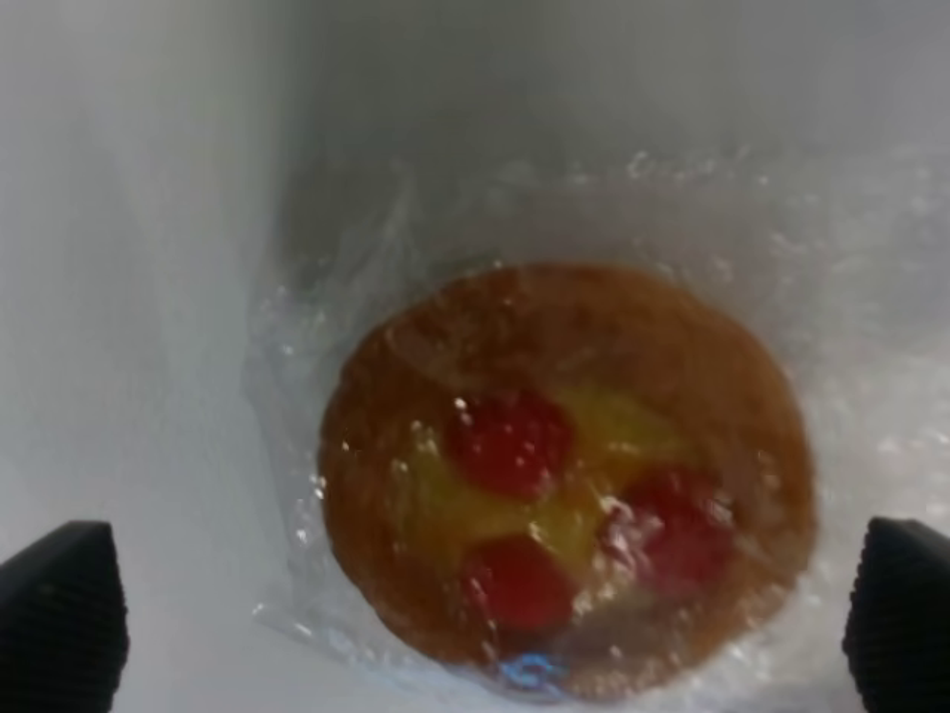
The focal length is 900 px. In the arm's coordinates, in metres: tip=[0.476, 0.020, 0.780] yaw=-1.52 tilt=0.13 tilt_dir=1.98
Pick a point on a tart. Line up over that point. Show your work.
Tart: at (572, 482)
Where the gripper would land: (500, 546)
Gap right in the image ≈ 0.010 m
Gap up in the image ≈ 0.012 m
Image right, in the arm's axes = (cos(yaw), sin(yaw)) = (cos(-1.52), sin(-1.52)) = (0.051, -0.999)
Image up, in the arm's axes = (-sin(yaw), cos(yaw)) = (0.999, 0.051)
Move = gap right × image right + gap up × image up = 0.010 × (0.051, -0.999) + 0.012 × (0.999, 0.051) = (0.012, -0.009) m
Goal = tip + move = (0.476, 0.020) + (0.012, -0.009) = (0.488, 0.011) m
Length of the move = √(0.012² + (-0.009)²) = 0.015 m
Lined up already (within 0.02 m)? 0.015 < 0.02, so yes
